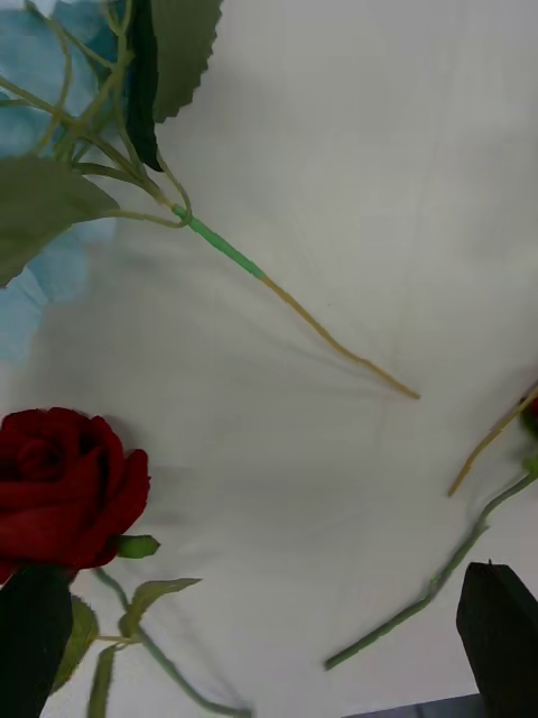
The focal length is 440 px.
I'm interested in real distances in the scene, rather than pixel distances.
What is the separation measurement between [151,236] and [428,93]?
147 mm

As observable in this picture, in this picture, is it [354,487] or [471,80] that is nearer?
[471,80]

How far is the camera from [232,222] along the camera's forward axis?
20.9 centimetres

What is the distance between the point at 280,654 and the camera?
331 mm

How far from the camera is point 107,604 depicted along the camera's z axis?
27.9 cm

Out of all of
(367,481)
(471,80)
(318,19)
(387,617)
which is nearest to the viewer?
(318,19)

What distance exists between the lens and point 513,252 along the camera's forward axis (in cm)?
24.4

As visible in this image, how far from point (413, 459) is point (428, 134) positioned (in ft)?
0.622

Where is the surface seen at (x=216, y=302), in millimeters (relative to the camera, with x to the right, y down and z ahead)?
(-25, -29, 222)

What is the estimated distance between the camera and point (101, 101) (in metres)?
0.179

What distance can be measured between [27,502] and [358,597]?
250 mm

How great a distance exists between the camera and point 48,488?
18.5cm

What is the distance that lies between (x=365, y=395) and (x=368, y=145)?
0.134 metres

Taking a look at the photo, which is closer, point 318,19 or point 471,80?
point 318,19

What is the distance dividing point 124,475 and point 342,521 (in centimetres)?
15.1

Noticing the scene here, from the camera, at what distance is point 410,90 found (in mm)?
203

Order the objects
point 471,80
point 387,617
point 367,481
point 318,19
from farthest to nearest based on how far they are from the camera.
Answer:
point 387,617
point 367,481
point 471,80
point 318,19

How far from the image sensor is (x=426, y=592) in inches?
13.26

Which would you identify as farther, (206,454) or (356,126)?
(206,454)

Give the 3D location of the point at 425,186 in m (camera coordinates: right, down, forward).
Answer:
(0.080, -0.087, 0.221)

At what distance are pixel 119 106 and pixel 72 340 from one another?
10.7 centimetres

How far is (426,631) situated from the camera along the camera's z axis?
1.164ft

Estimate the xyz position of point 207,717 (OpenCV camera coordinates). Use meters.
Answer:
(-0.046, 0.282, 0.342)
